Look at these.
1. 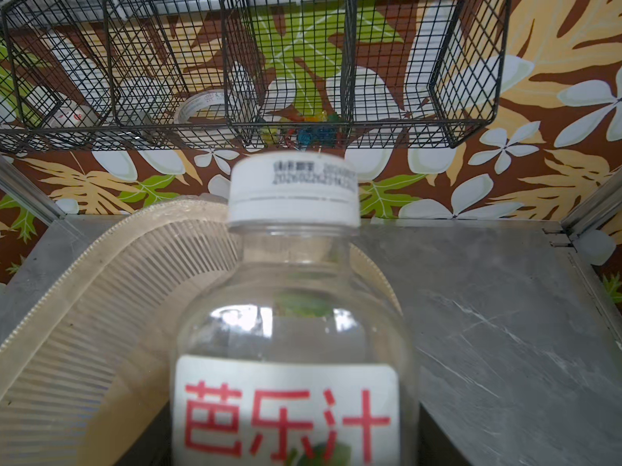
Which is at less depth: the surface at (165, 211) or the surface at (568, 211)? the surface at (165, 211)
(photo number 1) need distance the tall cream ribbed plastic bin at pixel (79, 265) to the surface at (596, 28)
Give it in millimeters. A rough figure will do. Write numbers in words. five hundred seventy-eight millimetres
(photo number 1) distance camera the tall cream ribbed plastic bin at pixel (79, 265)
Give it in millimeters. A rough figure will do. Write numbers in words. one hundred eighty-six millimetres
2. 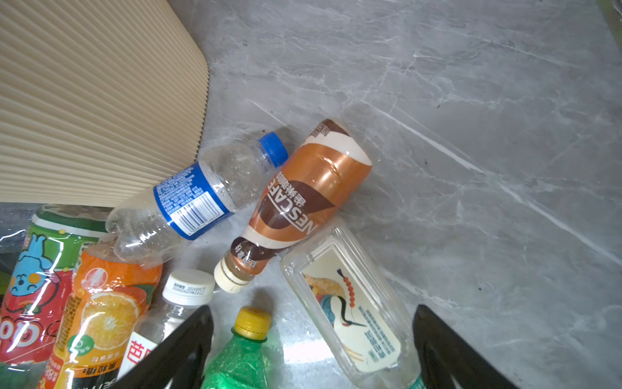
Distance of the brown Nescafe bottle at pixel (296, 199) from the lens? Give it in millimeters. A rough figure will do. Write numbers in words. one hundred sixty-four millimetres
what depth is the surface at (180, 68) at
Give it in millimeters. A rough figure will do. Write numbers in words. two hundred thirteen millimetres
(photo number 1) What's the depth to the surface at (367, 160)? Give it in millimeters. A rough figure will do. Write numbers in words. four hundred eighty-six millimetres
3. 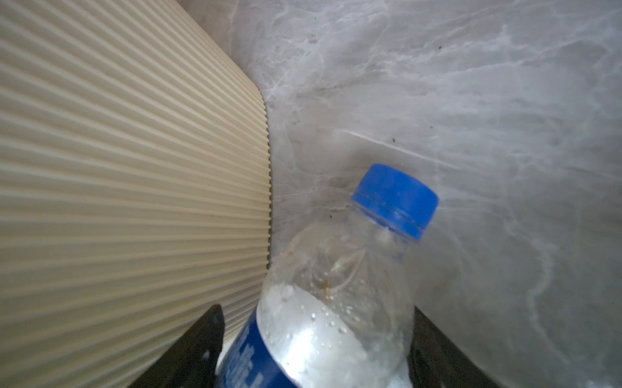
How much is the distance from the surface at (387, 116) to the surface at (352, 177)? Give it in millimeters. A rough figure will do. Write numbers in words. thirty-seven millimetres
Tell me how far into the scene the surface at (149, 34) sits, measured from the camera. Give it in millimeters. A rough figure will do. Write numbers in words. eighty-five millimetres
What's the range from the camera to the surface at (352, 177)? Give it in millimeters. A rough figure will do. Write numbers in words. one hundred twenty-five millimetres
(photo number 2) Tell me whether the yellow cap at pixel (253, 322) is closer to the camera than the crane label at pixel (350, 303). no
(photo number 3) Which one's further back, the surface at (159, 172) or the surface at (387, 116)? the surface at (387, 116)
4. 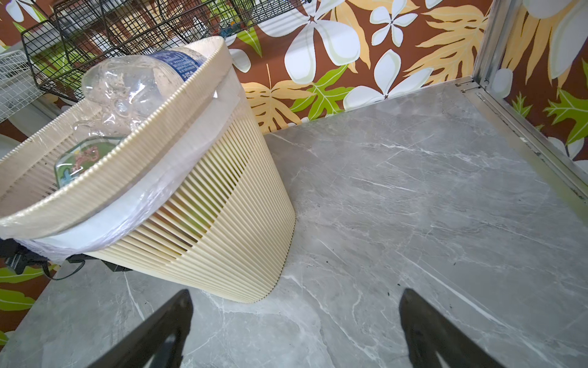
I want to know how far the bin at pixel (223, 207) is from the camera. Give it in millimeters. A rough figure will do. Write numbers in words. two hundred fifteen millimetres
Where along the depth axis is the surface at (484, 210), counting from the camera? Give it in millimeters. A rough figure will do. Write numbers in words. three hundred seventeen millimetres
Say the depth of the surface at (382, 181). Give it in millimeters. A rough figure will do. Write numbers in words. four hundred seven millimetres
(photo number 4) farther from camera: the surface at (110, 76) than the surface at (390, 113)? no
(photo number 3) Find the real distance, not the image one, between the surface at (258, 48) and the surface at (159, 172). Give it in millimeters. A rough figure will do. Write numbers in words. one hundred forty-two millimetres
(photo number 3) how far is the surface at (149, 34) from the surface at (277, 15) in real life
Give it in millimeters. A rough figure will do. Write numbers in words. one hundred twenty millimetres
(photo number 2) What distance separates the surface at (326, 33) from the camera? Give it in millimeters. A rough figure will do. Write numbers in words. two hundred forty-seven millimetres
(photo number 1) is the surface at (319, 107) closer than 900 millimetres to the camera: yes
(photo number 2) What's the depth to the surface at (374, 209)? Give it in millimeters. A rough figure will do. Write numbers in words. two hundred ten millimetres
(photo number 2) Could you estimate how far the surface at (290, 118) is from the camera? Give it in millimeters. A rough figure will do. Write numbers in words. two hundred thirty-eight millimetres
